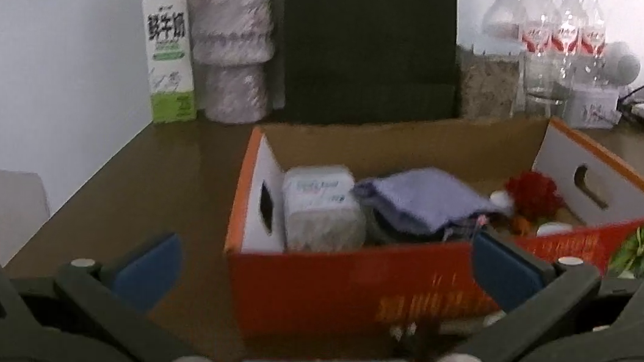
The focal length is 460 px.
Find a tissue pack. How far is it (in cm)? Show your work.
Position in the image: (322, 202)
Endpoints: (284, 211), (360, 208)
Size in pixels = √((360 - 284)² + (211 - 208)²) = 76 px
Physical size ≈ 6.1 cm
Depth = focal length · physical size / size in pixels = 460 · 6.1 / 76 = 36.9 cm
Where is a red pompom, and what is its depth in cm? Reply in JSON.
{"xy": [533, 193], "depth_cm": 40.2}
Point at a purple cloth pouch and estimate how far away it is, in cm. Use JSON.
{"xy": [423, 202], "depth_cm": 35.0}
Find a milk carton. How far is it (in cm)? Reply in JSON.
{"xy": [170, 56], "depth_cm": 68.4}
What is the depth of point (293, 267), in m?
0.25
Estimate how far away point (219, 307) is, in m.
0.31
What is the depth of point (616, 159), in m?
0.36
